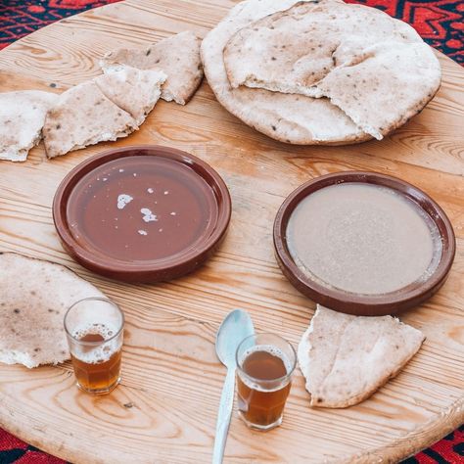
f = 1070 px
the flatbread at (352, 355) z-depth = 95 cm.
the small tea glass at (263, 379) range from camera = 90 cm.
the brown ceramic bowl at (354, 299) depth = 98 cm.
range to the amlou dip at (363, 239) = 105 cm.
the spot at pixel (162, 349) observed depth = 96 cm.
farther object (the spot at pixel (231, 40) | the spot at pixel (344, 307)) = The spot at pixel (231, 40).
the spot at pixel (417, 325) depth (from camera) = 99 cm.
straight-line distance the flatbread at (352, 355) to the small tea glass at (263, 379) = 10 cm.
